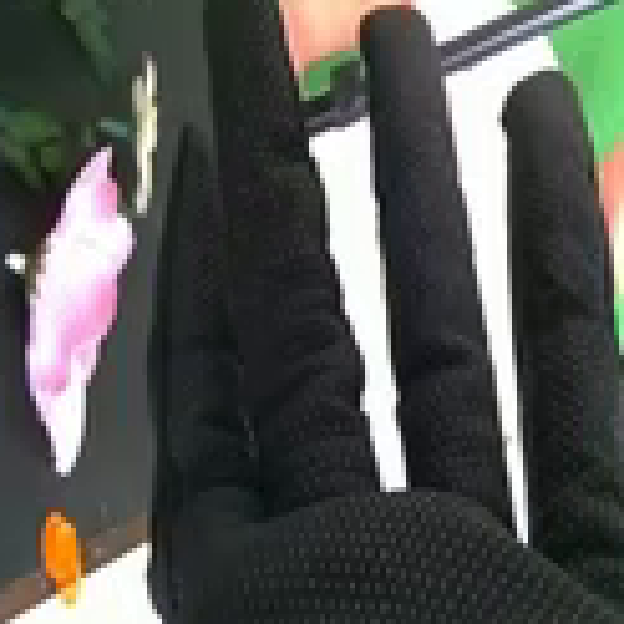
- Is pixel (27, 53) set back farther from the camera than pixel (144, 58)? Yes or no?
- no
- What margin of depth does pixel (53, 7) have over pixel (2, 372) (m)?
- 0.036 m
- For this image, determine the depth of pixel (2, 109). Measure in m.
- 0.220 m
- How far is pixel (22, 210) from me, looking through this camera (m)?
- 0.229 m
